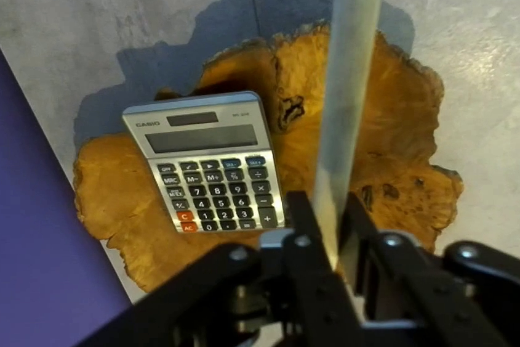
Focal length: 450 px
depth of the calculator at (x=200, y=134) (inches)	12
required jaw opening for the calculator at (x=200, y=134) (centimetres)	10
